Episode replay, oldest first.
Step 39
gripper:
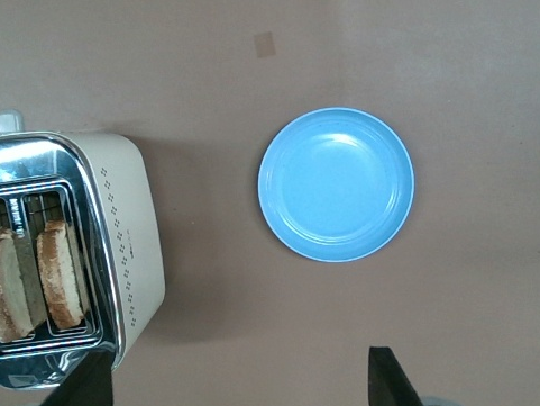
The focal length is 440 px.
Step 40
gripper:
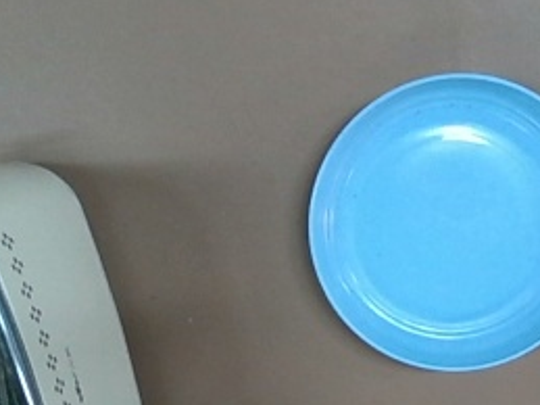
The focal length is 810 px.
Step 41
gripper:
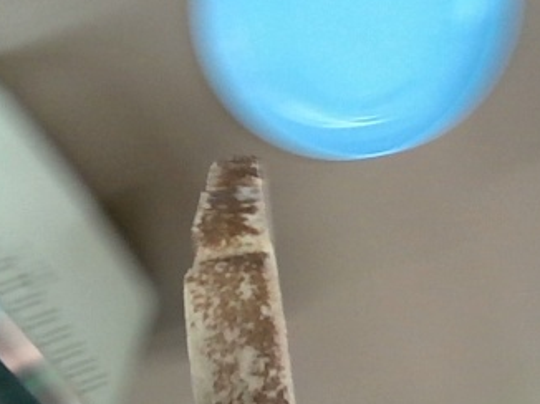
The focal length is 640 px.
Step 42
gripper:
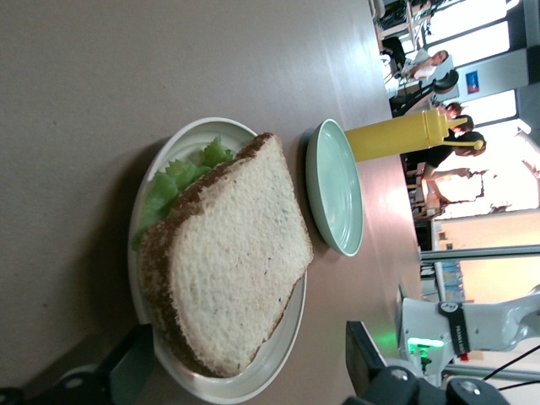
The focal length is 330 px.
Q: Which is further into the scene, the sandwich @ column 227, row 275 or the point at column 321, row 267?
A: The point at column 321, row 267, by depth.
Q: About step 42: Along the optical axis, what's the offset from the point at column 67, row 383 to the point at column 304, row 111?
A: The point at column 304, row 111 is farther by 36.8 cm.
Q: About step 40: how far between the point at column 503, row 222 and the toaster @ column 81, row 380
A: About 29.0 cm apart.
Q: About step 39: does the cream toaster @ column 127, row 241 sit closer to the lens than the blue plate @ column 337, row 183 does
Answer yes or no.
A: Yes
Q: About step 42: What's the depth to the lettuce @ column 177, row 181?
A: Maybe 18.3 cm.
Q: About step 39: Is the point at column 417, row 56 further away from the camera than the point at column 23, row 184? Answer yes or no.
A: Yes
